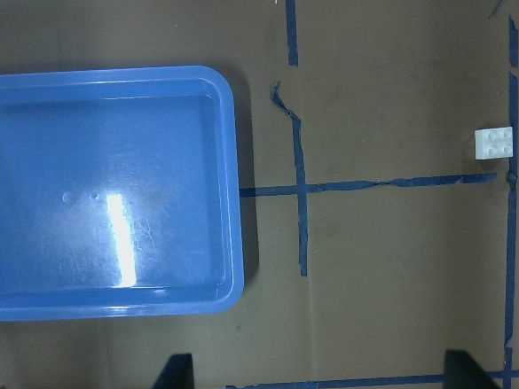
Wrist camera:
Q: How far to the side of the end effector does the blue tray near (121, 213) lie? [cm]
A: 20.1 to the left
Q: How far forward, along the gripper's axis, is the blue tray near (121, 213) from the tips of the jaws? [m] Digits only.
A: 0.313
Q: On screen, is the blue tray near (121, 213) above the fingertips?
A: yes
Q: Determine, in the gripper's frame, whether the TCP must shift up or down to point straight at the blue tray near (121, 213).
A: up
